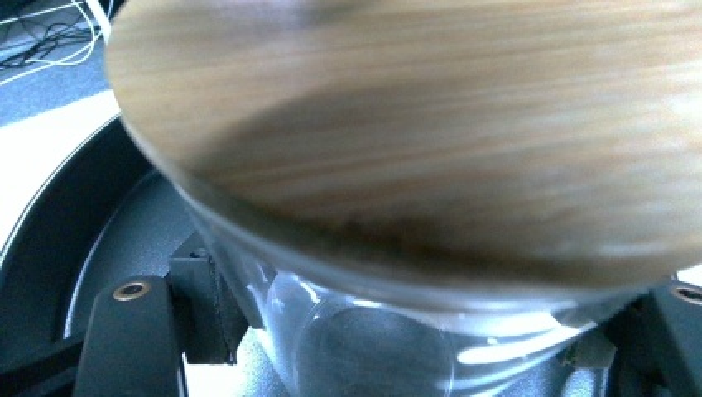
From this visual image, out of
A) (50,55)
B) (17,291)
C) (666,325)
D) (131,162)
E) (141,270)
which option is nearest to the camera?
(666,325)

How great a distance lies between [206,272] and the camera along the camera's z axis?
0.241 ft

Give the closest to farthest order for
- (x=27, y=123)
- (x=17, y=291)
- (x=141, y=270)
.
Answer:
(x=17, y=291) → (x=141, y=270) → (x=27, y=123)

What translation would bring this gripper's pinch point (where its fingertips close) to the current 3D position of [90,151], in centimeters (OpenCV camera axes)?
(-13.9, -3.1, 6.4)

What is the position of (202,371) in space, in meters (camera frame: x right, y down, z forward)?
(-0.057, 0.066, 0.136)

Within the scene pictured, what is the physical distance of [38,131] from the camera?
253 millimetres

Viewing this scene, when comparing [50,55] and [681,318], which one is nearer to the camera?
[681,318]

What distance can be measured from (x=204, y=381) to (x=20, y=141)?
0.23 metres

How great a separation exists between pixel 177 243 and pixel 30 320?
6.3 cm

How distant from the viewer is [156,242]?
186 millimetres

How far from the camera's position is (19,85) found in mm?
1496

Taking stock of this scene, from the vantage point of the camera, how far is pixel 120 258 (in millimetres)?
179

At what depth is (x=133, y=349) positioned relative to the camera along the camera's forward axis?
2.12 inches

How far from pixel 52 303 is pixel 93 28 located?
2.10m

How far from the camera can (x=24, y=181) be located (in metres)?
0.22

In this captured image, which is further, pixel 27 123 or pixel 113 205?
pixel 27 123

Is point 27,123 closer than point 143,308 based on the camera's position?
No

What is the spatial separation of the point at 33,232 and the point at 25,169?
0.11 metres

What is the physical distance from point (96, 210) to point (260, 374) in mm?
125

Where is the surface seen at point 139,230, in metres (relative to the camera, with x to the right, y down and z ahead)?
(-0.113, 0.017, 0.190)

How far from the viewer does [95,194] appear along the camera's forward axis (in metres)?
0.18

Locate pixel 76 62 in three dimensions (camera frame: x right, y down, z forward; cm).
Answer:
(-123.1, -61.5, 159.9)

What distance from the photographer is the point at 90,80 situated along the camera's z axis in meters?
1.51

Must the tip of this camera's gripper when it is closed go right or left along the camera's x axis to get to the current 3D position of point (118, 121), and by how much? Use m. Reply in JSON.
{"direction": "left", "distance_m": 0.131}

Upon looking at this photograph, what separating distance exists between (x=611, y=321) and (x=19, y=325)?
0.634ft

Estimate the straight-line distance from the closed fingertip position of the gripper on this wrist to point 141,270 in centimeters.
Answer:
13.1

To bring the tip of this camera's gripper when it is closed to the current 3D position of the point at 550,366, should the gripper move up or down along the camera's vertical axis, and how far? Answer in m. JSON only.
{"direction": "down", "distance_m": 0.053}
